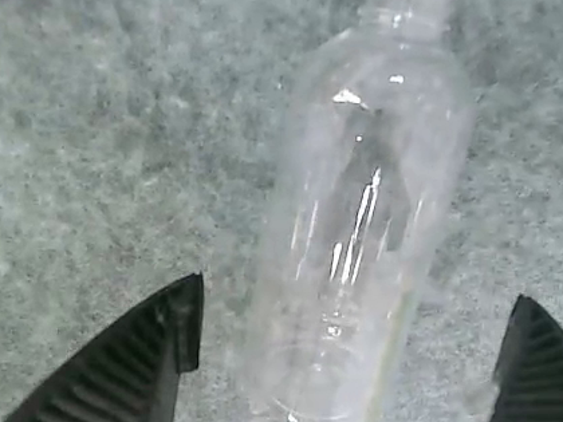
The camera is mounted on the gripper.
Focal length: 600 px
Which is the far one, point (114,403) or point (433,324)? Point (433,324)
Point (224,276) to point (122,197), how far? 38 millimetres
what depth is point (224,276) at 182 millimetres
